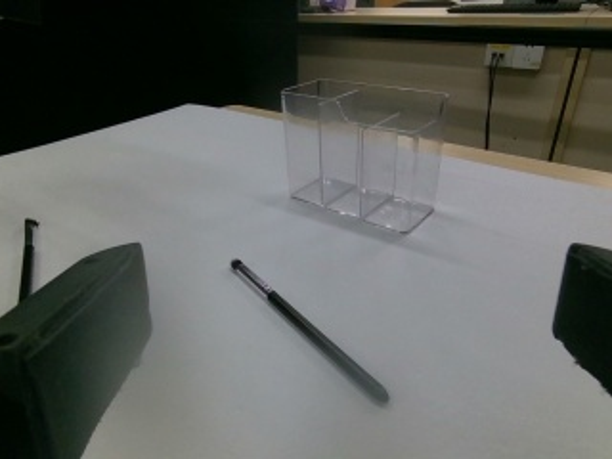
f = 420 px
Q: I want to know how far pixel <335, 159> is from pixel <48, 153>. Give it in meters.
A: 0.417m
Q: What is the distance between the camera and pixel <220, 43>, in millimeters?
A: 1178mm
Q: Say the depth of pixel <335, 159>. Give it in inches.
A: 13.5in
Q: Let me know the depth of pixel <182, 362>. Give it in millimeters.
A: 231mm
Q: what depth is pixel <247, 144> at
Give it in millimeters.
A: 541mm
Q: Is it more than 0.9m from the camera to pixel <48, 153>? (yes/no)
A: no
